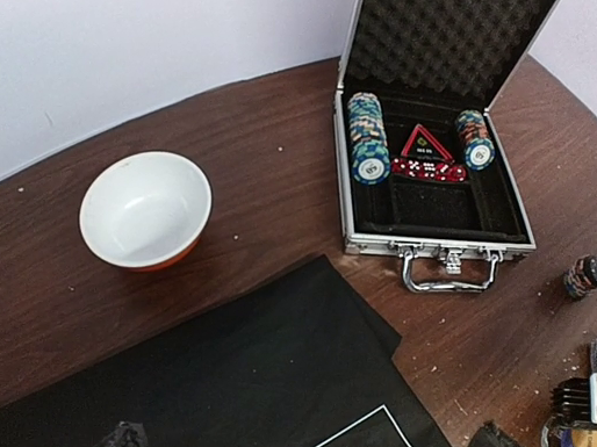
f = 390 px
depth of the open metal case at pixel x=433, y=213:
16 in.
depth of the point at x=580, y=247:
16 in.
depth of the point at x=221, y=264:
14 in.
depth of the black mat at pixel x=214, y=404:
11 in.
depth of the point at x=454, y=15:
14 in.
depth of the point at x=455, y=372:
12 in.
